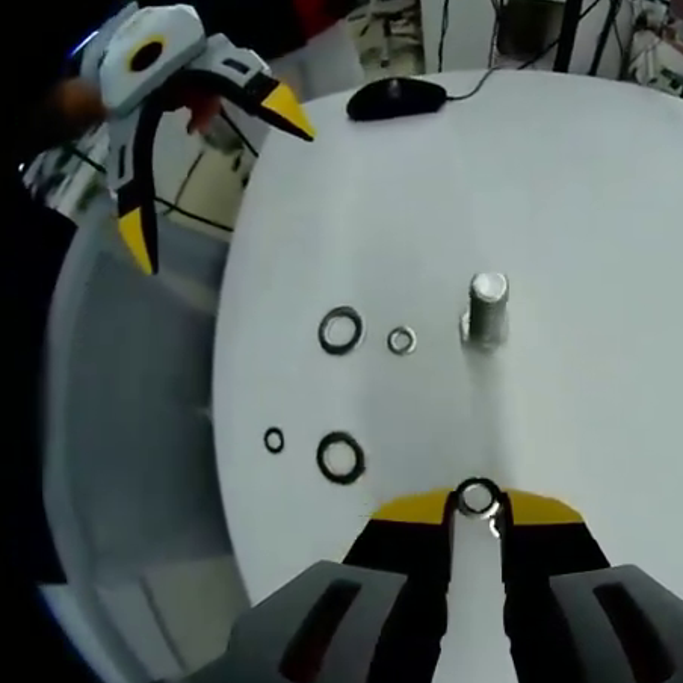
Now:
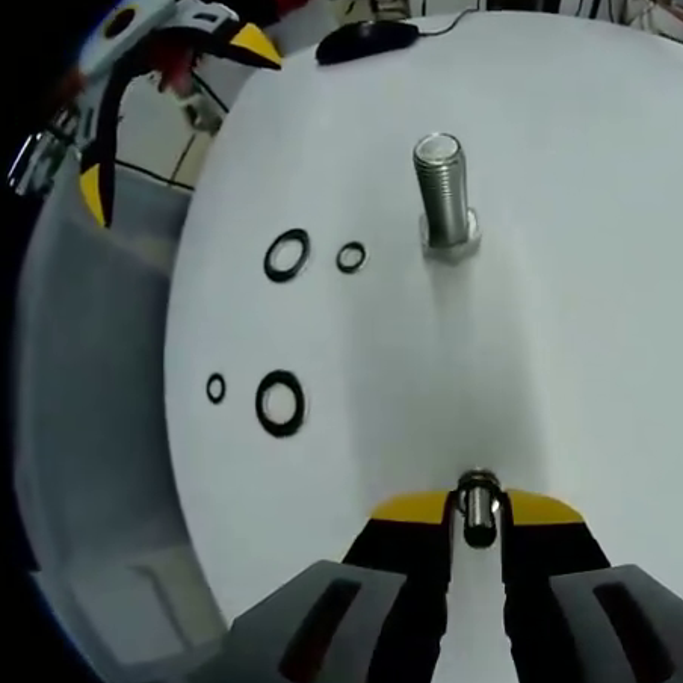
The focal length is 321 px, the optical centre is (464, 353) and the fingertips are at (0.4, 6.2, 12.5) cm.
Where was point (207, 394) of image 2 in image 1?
[265, 444]
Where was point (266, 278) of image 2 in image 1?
[321, 350]
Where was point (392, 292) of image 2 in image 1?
[435, 373]
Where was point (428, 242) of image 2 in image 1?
[467, 335]
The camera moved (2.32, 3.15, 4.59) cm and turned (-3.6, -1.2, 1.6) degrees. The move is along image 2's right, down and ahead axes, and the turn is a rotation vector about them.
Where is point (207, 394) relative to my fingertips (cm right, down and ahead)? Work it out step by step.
Match in image 1: (265, 444)
Lens distortion: too large to triangulate
Estimated depth ~ 15.1 cm
Right of the camera ~ -15.9 cm
Down from the camera ~ 2.6 cm
Offset = (right, down, depth) - fingertips = (-15.9, 2.6, 15.1) - (0.4, 6.2, 12.5) = (-16.3, -3.6, 2.6) cm
Between the fingers? no
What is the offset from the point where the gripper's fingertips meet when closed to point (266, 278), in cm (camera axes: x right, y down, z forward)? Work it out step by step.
Match in image 1: (321, 350)
Lens distortion: too large to triangulate
Estimated depth ~ 16.2 cm
Right of the camera ~ -11.8 cm
Down from the camera ~ -4.5 cm
Offset = (right, down, depth) - fingertips = (-11.8, -4.5, 16.2) - (0.4, 6.2, 12.5) = (-12.2, -10.7, 3.7) cm
Between the fingers? no
